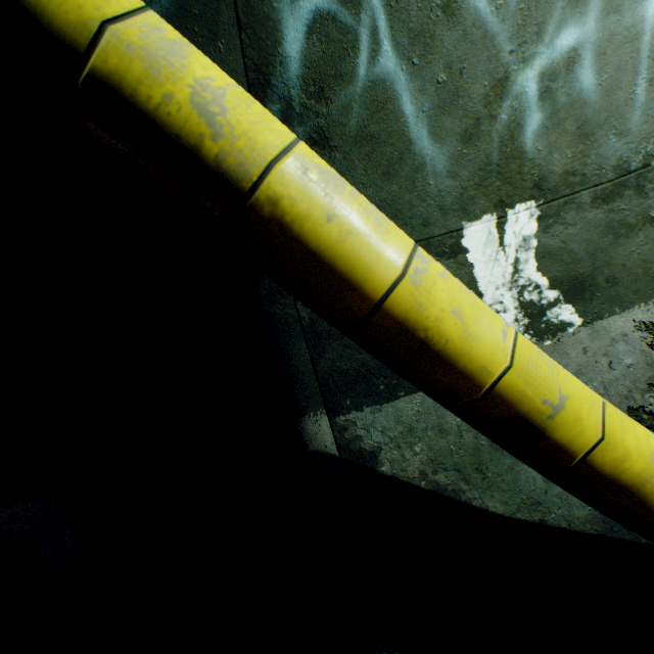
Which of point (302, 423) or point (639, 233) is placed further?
point (639, 233)

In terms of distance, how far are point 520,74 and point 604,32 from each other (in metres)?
0.54

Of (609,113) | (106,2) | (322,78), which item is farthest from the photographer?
(609,113)

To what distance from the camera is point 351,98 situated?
1984mm

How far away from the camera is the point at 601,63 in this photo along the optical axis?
7.04ft

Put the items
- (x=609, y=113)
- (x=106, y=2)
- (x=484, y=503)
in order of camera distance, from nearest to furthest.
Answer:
(x=106, y=2)
(x=484, y=503)
(x=609, y=113)

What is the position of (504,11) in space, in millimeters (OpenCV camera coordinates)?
(1063, -1890, 1961)

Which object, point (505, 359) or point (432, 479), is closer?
point (505, 359)

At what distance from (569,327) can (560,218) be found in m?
0.79

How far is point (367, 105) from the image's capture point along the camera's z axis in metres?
2.03

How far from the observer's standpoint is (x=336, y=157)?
6.80ft

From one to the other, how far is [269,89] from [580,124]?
2.13 meters

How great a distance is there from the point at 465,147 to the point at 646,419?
220 cm

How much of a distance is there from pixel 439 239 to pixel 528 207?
71 centimetres

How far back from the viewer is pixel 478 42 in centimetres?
202

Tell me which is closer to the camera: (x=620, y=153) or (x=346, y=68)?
(x=346, y=68)

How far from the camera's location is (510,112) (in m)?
2.22

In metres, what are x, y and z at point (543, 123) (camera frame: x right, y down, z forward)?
(1.49, -1.41, 2.25)

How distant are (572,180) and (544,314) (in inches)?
38.8

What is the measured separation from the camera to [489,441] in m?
2.15

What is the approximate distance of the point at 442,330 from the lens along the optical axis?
3.41ft

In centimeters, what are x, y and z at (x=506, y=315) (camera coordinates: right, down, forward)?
(127, -8, 231)

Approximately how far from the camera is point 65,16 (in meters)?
0.78
